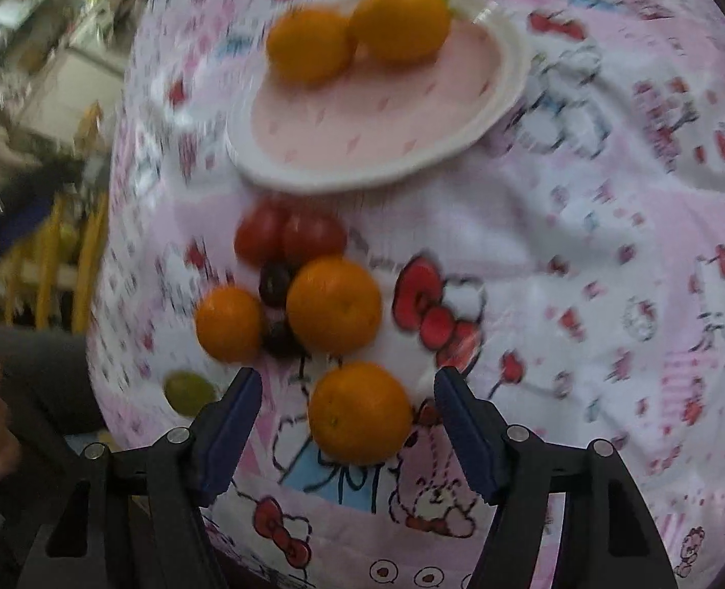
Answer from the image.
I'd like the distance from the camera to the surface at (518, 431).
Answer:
0.073 m
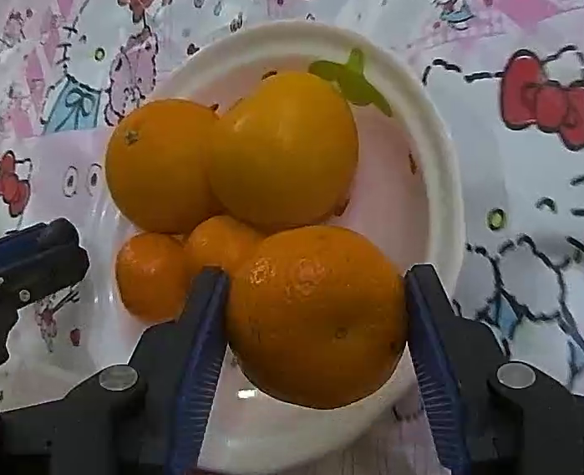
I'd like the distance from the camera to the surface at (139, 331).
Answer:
0.249 m
